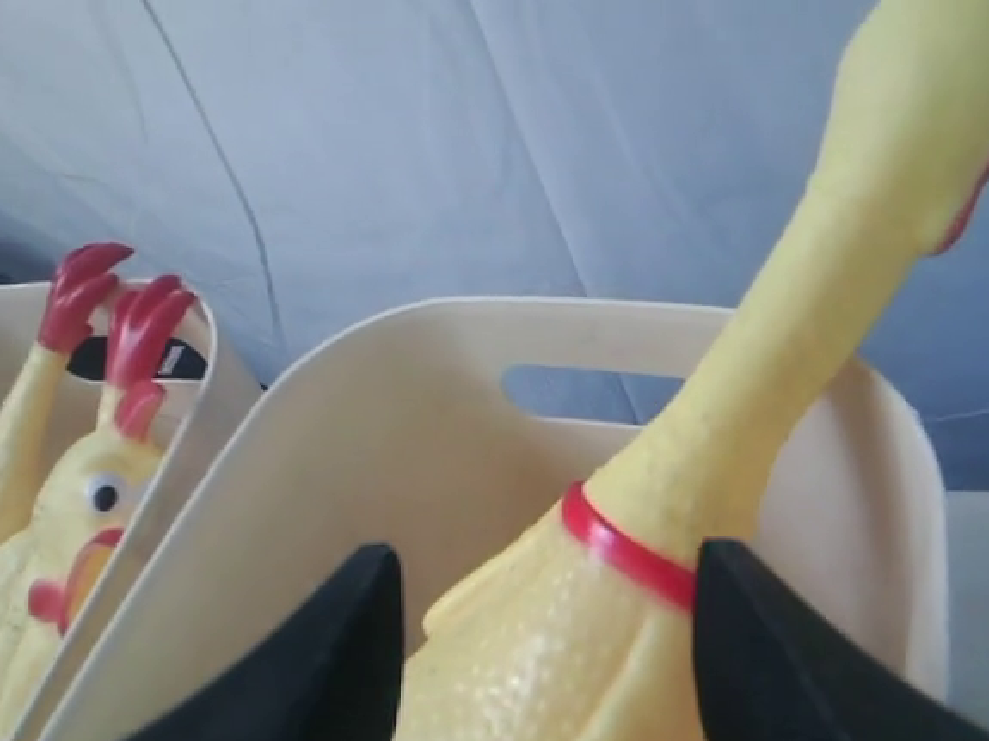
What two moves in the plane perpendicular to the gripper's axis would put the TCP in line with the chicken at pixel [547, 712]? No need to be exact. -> 1 mm to the right, 44 mm down.
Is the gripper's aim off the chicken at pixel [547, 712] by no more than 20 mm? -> No.
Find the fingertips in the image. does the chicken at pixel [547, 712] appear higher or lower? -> Lower.
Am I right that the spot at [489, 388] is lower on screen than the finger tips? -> No.
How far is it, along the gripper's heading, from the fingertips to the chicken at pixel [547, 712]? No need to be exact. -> 28 mm.
